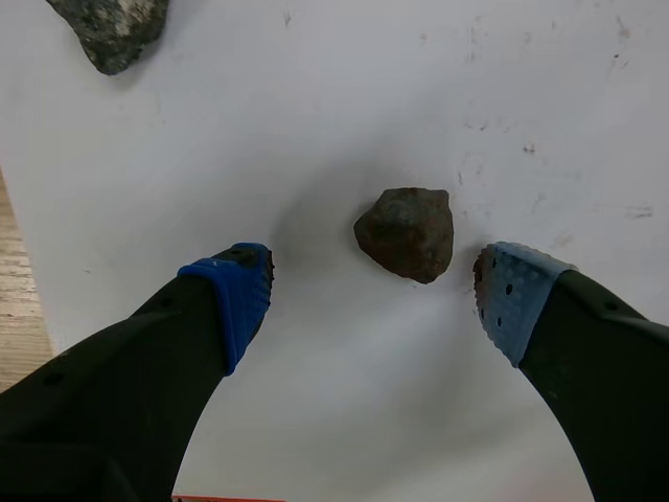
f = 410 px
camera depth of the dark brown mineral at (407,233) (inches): 4
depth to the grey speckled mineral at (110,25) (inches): 3
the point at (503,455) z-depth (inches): 6
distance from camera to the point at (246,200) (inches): 4
